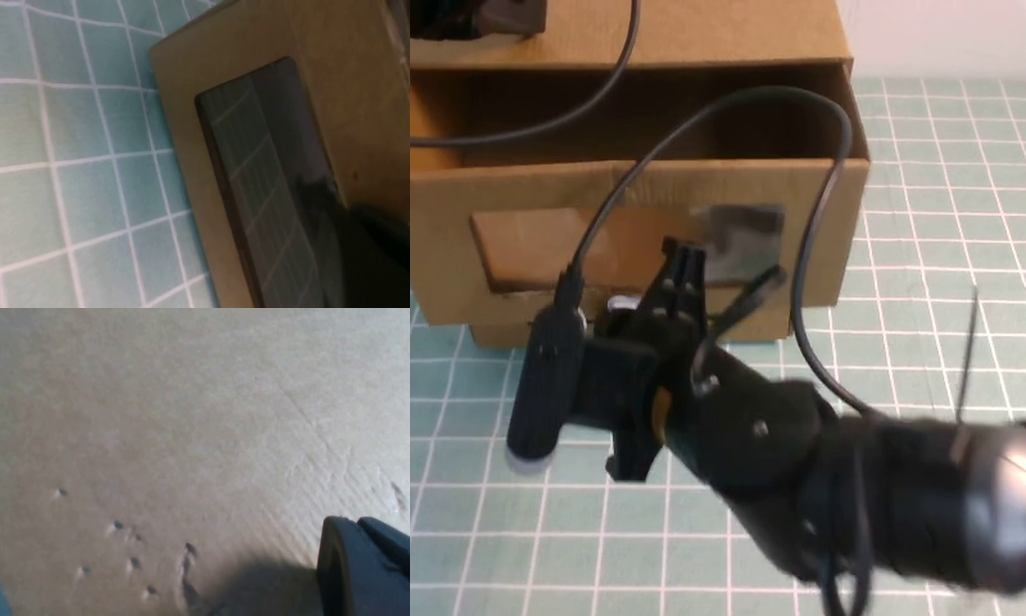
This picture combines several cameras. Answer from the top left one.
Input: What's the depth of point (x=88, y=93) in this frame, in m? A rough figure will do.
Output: about 0.26 m
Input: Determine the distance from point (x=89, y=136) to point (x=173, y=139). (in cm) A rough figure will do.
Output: about 7 cm
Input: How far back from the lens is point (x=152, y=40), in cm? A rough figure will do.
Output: about 33 cm
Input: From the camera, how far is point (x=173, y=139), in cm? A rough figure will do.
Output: about 30 cm
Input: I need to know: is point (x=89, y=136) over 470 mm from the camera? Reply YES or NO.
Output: NO
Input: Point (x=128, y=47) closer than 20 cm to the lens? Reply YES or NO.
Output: NO
